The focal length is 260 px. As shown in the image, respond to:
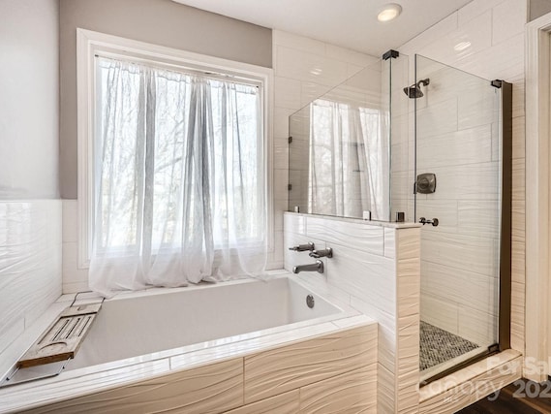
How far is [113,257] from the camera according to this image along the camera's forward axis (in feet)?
4.93

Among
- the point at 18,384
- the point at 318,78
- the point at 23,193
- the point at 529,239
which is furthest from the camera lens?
the point at 318,78

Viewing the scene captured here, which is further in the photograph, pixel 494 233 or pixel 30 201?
pixel 494 233

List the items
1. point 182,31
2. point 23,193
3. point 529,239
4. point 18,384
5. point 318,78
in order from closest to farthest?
1. point 18,384
2. point 23,193
3. point 529,239
4. point 182,31
5. point 318,78

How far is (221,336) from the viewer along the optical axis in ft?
5.19

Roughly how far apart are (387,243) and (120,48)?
1801 mm

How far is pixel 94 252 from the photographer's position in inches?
57.7

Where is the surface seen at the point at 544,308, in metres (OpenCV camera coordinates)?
(1.43, 0.54, 1.38)

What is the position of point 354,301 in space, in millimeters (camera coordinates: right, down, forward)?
(384, 452, 1257)

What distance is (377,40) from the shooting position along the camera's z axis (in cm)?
204

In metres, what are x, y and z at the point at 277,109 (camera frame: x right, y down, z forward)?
(0.02, -0.71, 1.90)

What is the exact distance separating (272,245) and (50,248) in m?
1.27

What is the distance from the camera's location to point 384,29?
6.29 feet

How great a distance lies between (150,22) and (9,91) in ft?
3.05

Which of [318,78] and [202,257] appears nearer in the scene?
[202,257]

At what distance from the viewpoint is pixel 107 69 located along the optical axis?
1534 millimetres

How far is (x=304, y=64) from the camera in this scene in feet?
6.55

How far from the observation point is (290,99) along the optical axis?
195 cm

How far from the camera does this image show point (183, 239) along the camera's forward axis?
1.62 m

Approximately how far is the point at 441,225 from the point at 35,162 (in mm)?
2137

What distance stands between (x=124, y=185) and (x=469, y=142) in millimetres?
2031

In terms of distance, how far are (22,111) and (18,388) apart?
41.0 inches
